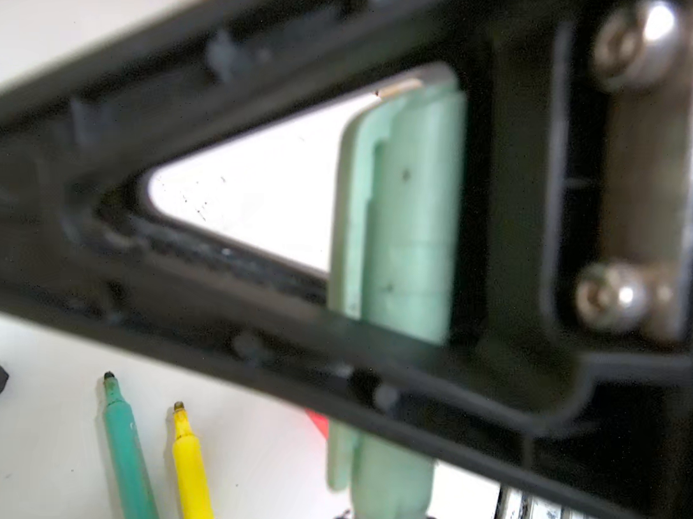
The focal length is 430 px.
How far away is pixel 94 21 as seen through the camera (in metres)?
0.573

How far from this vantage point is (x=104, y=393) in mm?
280

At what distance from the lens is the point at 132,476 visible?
0.242 metres

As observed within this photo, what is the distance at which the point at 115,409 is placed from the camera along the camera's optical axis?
10.35 inches

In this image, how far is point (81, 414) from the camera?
0.883 feet

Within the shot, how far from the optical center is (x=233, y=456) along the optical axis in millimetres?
269

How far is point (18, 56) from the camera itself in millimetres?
493

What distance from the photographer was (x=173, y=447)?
26.6 centimetres

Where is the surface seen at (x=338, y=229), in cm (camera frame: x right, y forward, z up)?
(-0.1, 5.8, 0.3)

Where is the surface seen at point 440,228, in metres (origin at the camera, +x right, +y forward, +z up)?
(0.012, 0.053, 0.003)

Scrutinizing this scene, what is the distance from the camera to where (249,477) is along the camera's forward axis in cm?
26.2

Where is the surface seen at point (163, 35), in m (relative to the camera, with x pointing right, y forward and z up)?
(-0.015, 0.040, 0.018)
